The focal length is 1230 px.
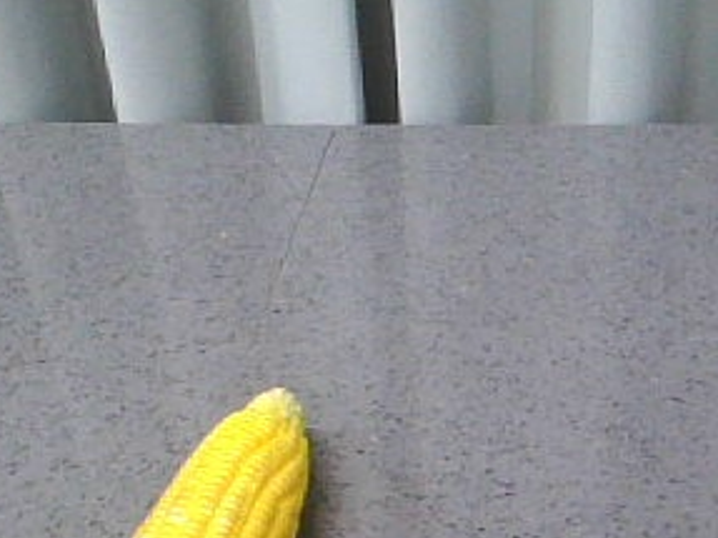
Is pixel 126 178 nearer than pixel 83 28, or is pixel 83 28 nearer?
pixel 126 178

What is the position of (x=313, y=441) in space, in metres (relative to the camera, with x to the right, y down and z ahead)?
(-0.018, 0.069, 0.490)

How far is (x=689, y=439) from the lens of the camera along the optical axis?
0.473 metres

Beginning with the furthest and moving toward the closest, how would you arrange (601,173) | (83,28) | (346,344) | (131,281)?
(83,28)
(601,173)
(131,281)
(346,344)

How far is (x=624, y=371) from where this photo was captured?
1.694 feet

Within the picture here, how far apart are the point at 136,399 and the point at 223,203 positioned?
0.587 feet

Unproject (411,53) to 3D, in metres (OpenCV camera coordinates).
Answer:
(0.032, -0.128, 0.746)

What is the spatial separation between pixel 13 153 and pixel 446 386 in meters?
0.355

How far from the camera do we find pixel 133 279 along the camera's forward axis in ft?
2.013

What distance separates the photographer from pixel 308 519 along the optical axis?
0.450 metres

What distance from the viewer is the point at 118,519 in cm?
45.6

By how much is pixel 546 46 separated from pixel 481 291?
0.727ft

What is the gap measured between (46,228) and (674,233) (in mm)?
327

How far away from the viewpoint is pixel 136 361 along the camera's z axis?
54.9 centimetres

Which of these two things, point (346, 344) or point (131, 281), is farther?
point (131, 281)

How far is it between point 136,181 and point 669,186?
296 millimetres

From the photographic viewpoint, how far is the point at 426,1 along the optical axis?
729 mm

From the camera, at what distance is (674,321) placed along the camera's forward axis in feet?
1.792

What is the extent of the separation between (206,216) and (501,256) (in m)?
0.164

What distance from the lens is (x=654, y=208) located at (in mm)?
639

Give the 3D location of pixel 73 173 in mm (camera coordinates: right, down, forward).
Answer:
(-162, -54, 724)

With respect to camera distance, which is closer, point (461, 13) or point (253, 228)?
point (253, 228)

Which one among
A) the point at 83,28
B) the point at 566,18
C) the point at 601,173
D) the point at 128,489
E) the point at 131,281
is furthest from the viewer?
the point at 83,28
